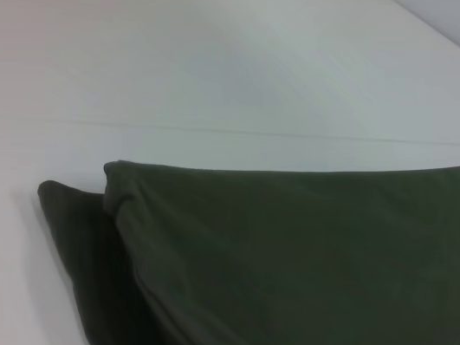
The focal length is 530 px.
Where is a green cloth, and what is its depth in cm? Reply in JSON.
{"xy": [123, 335], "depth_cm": 24.8}
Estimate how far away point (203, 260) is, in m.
0.303
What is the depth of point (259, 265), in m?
0.318
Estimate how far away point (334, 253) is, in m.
0.354
